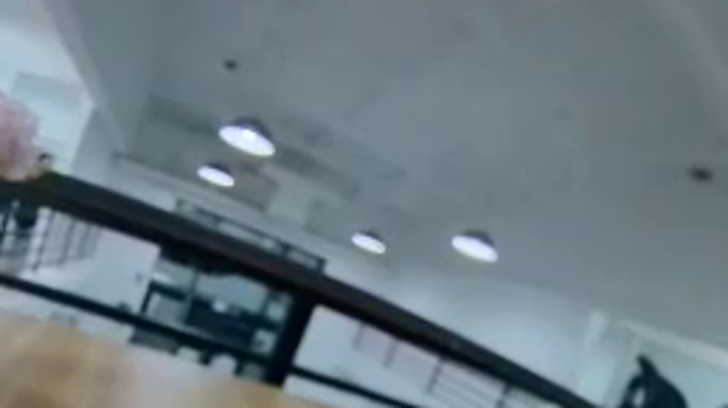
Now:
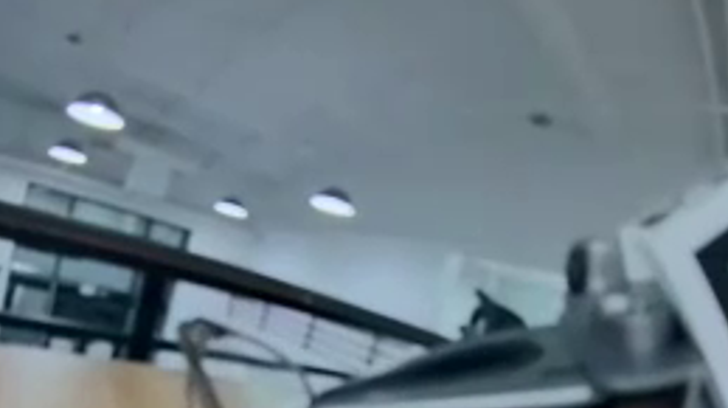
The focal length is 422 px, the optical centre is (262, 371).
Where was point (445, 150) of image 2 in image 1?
[598, 200]
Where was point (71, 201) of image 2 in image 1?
[216, 220]
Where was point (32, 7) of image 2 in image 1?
[192, 32]
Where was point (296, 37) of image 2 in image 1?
[450, 74]
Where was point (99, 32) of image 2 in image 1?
[256, 60]
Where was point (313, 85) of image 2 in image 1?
[464, 124]
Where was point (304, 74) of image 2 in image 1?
[456, 112]
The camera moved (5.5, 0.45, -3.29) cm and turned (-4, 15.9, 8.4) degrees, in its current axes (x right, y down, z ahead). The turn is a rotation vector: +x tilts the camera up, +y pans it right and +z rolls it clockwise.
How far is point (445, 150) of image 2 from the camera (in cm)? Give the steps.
In image 1: (598, 200)
Lens distortion: too large to triangulate
Depth ≈ 454.6 cm
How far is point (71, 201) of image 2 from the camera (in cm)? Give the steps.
In image 1: (216, 220)
Lens distortion: too large to triangulate
Depth ≈ 601.9 cm
